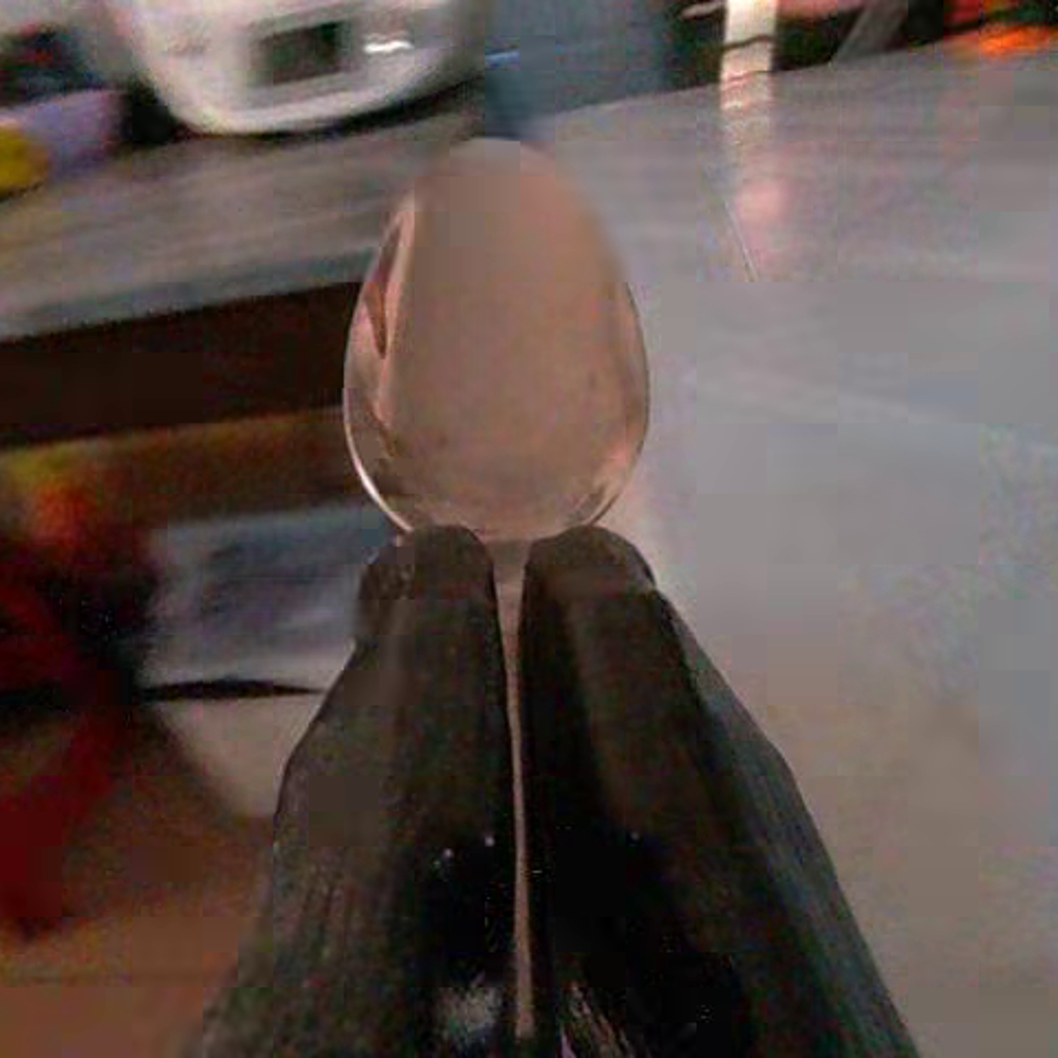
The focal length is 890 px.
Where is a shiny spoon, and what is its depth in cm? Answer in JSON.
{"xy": [497, 342], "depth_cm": 12.9}
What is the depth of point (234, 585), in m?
1.032
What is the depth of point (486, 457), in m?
0.126
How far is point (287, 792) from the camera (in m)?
0.067
